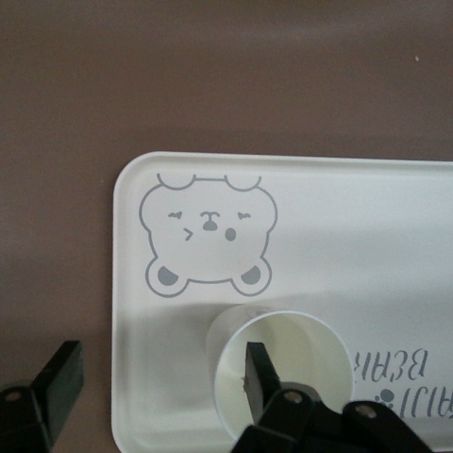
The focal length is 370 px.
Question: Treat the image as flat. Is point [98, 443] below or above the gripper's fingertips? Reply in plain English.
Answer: Point [98, 443] appears below the gripper's fingertips in the image.

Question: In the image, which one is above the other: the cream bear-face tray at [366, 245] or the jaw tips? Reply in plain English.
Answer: In the image, the cream bear-face tray at [366, 245] is above the jaw tips.

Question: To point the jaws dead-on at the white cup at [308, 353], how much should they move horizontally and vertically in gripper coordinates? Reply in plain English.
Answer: It's 9.8 cm right and 3.4 cm down.

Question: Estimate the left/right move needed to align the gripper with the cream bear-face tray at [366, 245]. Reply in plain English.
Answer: I'd say 15.2 cm right.

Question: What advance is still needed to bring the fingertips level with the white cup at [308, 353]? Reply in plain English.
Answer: 9.5 cm along the approach axis.

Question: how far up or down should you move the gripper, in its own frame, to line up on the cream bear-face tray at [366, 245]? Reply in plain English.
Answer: 3.9 cm up in the tool frame.

